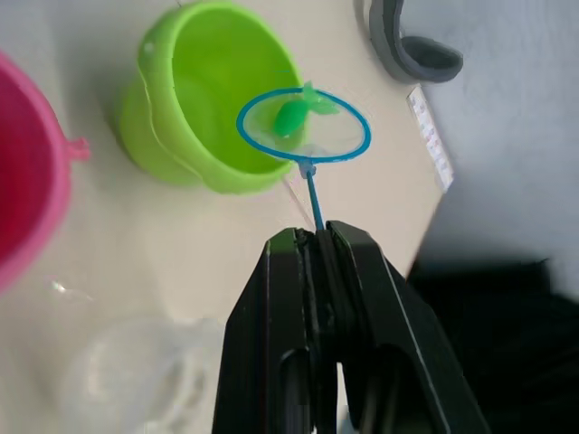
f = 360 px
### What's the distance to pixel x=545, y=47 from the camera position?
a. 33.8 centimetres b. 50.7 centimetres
b

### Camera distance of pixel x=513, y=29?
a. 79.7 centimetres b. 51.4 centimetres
b

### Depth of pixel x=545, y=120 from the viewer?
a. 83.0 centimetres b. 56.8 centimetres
b

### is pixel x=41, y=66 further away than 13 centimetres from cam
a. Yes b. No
a

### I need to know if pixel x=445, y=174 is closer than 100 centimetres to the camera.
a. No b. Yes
b

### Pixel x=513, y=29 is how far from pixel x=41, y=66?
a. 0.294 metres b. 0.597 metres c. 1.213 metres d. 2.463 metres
b

